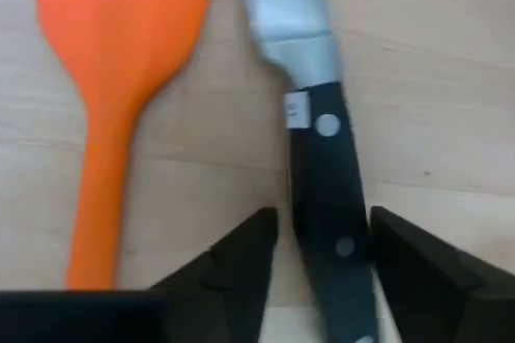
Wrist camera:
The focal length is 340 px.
Where's the orange utensil at 120,16 relative to you, gripper frame, all three ways, in cm?
Travel 4.8 centimetres left, 6.0 centimetres up and 1.3 centimetres back.
